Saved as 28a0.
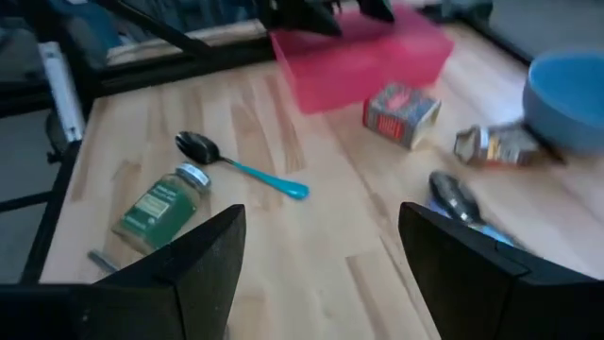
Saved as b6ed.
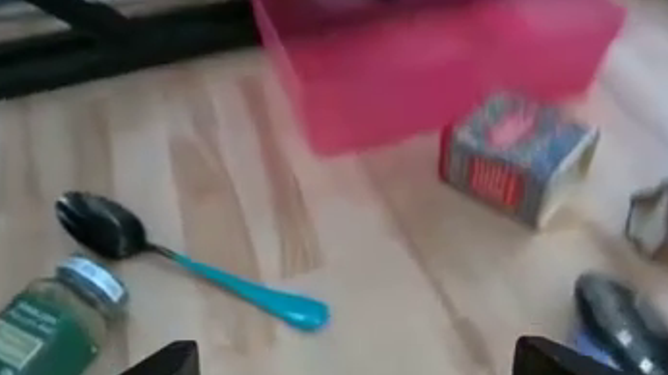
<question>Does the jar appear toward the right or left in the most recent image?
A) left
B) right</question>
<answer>A)</answer>
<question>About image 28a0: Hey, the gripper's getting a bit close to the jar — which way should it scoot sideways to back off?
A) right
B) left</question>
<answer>A)</answer>
